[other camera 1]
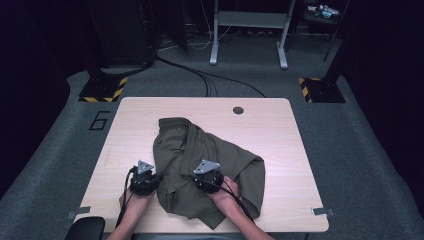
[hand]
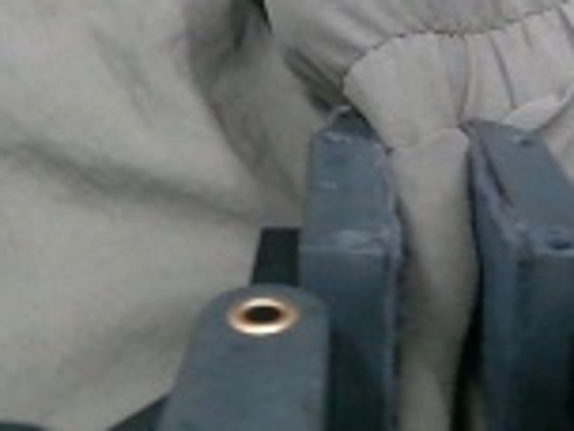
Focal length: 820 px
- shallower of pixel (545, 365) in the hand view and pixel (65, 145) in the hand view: pixel (545, 365) in the hand view
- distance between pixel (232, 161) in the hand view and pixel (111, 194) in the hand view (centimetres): 1.5
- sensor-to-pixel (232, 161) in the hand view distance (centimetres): 10.2
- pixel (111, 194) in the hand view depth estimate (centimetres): 10.1
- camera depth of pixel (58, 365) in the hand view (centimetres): 9.5
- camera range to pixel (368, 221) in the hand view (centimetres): 7.9
